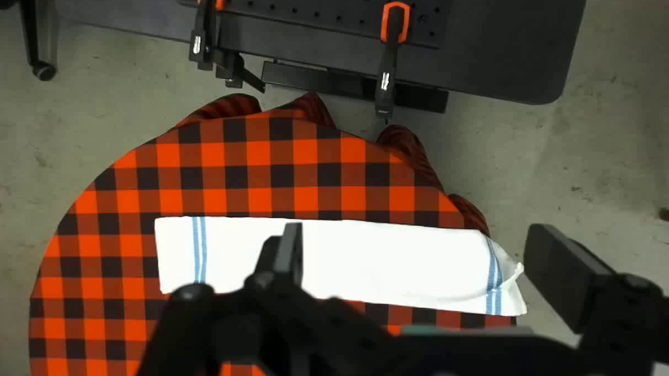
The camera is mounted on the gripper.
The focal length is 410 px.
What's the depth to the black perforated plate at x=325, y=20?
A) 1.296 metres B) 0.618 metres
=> B)
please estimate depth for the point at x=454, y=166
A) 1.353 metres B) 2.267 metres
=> A)
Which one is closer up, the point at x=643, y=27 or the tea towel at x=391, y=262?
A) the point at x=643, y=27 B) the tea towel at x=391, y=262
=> B)
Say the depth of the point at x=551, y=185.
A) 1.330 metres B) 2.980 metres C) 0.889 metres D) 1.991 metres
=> A)
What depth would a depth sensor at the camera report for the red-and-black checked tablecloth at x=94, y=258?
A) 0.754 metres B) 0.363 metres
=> A)
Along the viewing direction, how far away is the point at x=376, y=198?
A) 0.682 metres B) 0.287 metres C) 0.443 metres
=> A)
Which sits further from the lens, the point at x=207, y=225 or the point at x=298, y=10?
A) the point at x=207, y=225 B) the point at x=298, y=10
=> A)
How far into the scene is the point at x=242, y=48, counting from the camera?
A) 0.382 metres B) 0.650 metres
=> B)
